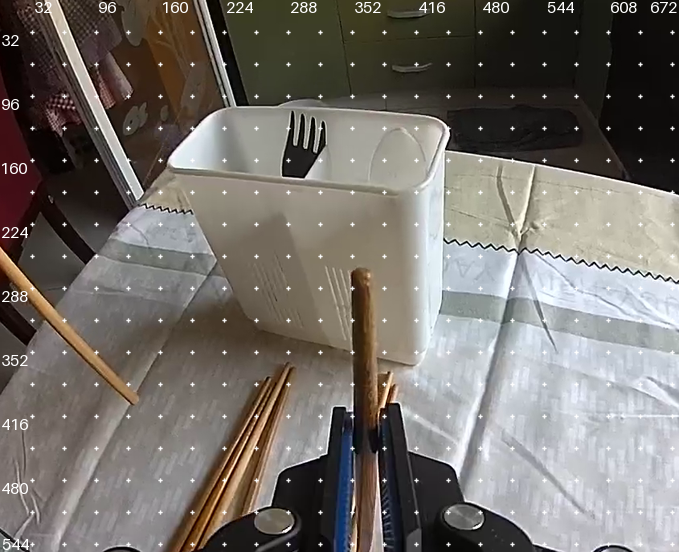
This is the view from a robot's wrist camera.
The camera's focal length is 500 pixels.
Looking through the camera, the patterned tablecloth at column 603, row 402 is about 287 millimeters away.
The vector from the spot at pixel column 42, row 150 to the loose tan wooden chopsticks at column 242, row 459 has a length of 2269 millimeters.
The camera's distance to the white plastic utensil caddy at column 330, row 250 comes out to 259 millimeters.
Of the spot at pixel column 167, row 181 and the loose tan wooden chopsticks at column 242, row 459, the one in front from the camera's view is the loose tan wooden chopsticks at column 242, row 459.
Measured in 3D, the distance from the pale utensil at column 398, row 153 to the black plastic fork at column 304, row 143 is 59 millimeters.
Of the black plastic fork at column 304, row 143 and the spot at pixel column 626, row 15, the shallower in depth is the black plastic fork at column 304, row 143.
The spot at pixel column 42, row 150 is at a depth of 1984 millimeters.
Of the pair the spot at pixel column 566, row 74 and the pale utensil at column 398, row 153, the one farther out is the spot at pixel column 566, row 74.
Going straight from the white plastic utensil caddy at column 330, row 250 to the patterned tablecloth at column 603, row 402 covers 206 millimeters.
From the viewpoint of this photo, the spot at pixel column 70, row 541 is 275 millimeters away.
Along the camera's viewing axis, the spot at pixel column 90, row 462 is 316 millimeters out.
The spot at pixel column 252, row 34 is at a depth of 1616 millimeters.
